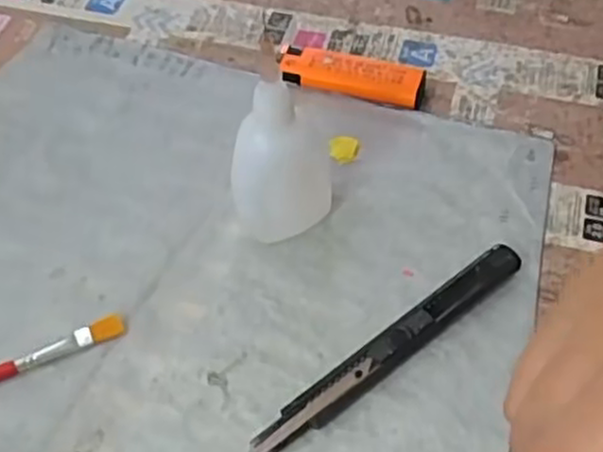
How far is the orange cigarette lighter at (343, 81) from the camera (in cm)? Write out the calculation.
Endpoints: (279, 62), (423, 91)
Physical size ≈ 7.9 cm
Apparent size = √((423 - 279)² + (91 - 62)²) = 147 px
Focal length ≈ 740 px
Depth = focal length × physical size / apparent size = 740 × 7.9 / 147 = 39.8 cm
